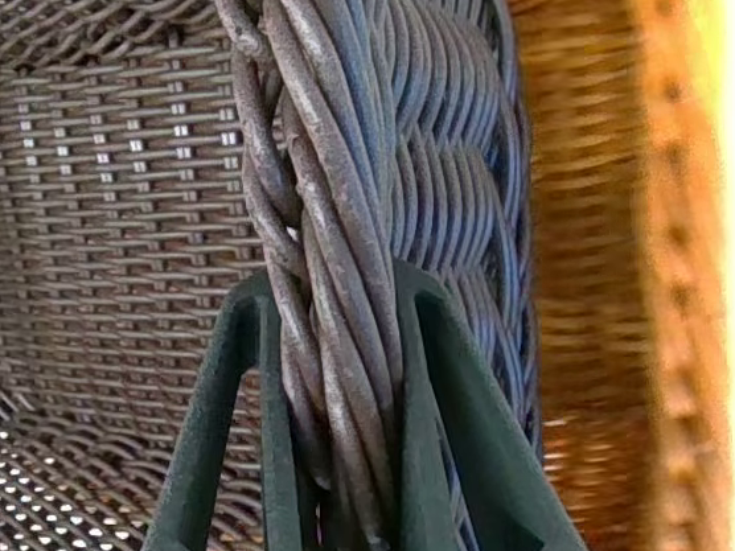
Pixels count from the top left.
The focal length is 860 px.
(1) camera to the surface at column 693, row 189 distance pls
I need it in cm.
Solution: Around 16 cm.
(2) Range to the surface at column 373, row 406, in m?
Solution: 0.11 m from the camera.
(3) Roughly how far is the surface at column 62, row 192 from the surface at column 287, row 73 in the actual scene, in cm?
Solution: ~24 cm
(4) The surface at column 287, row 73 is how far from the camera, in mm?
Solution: Maybe 109 mm.
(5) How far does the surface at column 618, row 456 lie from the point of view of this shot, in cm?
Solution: Around 25 cm.
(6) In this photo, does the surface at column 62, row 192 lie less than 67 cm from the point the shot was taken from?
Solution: yes
